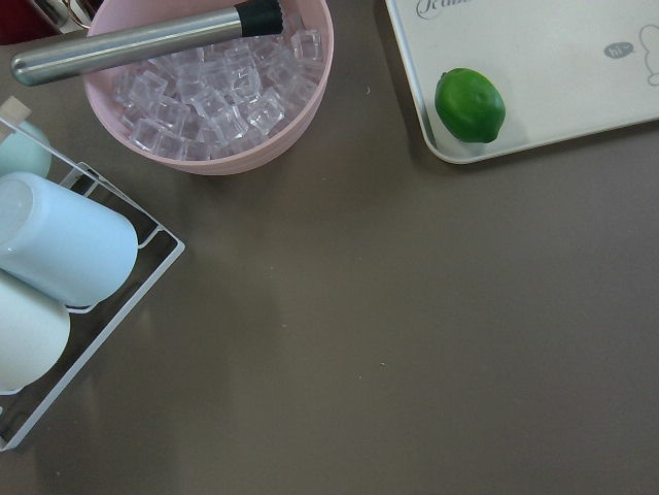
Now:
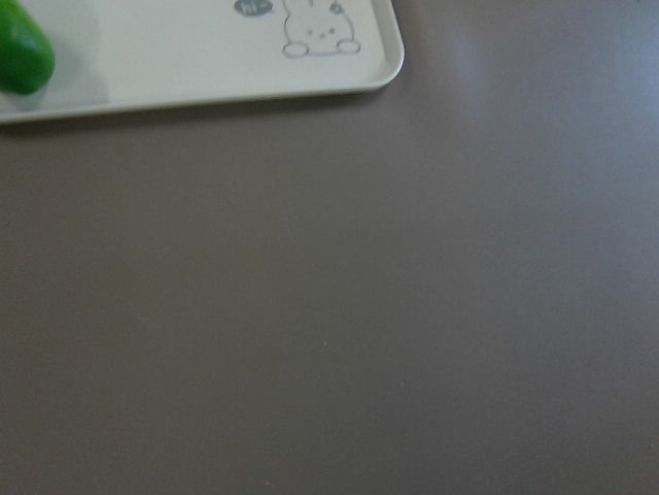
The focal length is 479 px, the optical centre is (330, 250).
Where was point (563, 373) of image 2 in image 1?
out of view
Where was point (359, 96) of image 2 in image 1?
out of view
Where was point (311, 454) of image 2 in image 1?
out of view
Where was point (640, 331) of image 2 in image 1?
out of view
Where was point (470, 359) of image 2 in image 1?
out of view
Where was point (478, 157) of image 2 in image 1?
out of view
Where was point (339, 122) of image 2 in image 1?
out of view
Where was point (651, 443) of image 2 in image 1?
out of view
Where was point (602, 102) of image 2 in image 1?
out of view
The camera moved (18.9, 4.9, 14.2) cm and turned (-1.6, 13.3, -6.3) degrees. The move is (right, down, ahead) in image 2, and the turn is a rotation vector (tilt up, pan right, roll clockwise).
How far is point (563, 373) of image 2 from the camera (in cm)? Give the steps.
Same point in image 1: out of view, so can't triangulate
Depth by eye ≈ 32.5 cm
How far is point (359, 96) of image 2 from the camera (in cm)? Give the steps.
Same point in image 1: out of view, so can't triangulate
Depth by eye ≈ 33.7 cm
